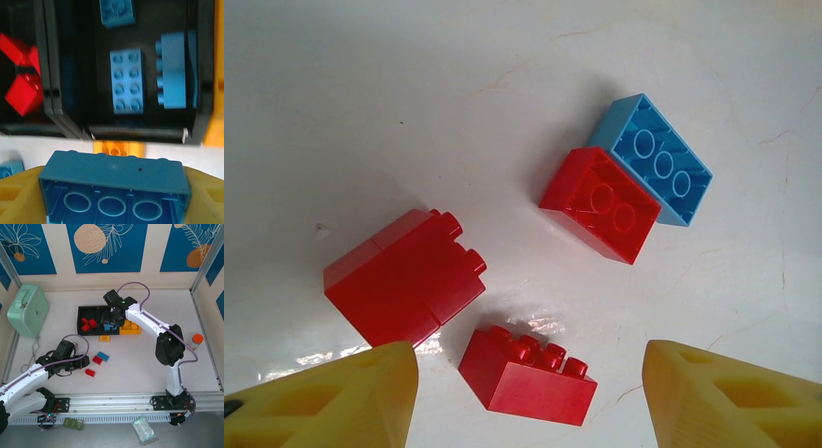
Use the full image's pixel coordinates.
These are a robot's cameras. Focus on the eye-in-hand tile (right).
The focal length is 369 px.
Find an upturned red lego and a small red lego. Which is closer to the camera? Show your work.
Upturned red lego: pixel (600, 202), depth ≈ 15.8 cm
Small red lego: pixel (527, 377), depth ≈ 13.6 cm
Comparison: 13.6 < 15.8
Closer to the camera: small red lego
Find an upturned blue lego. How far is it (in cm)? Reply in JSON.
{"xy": [651, 159], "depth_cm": 17.0}
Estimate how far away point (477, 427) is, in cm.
16.4
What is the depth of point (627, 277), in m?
0.199
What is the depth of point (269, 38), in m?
0.114
